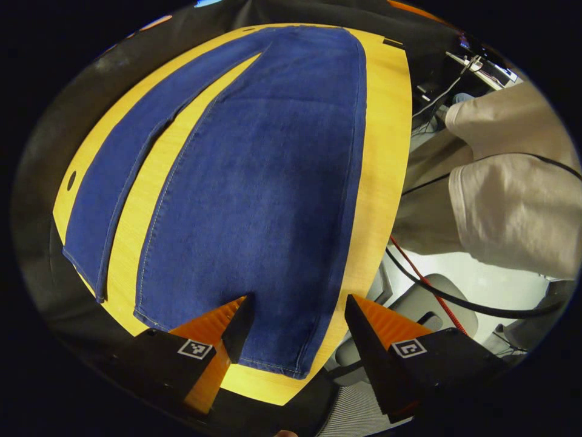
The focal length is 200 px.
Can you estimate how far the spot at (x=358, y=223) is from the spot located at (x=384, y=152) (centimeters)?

8.0

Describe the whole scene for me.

A pair of dark blue denim trousers is laid out on a yellow surface, seen through a round wide-angle view. Two black and orange gripper fingers with square printed markers reach in from the bottom. On the right, a person in beige trousers is partly in view, along with some cables.

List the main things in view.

Denim trousers, yellow surface, gripper fingers, person's legs in beige, cables.

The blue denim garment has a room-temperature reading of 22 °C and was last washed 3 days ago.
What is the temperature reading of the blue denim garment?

The blue denim garment's temperature reading is 22 °C.

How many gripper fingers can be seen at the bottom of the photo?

Two.

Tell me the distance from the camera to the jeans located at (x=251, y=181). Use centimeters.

15.1

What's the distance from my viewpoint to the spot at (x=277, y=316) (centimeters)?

12.4

